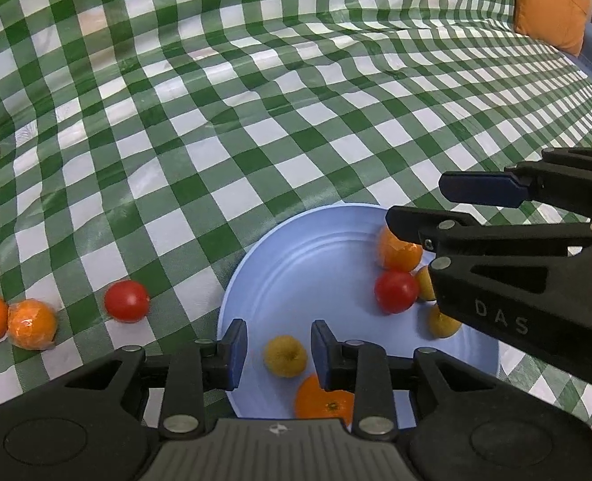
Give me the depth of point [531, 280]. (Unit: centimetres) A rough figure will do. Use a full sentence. From the viewpoint of this photo, point [531, 280] is 8cm away.
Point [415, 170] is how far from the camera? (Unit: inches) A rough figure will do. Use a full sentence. Point [415, 170] appears at a camera distance of 12in.
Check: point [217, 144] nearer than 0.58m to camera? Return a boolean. True
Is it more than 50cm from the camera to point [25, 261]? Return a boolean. False
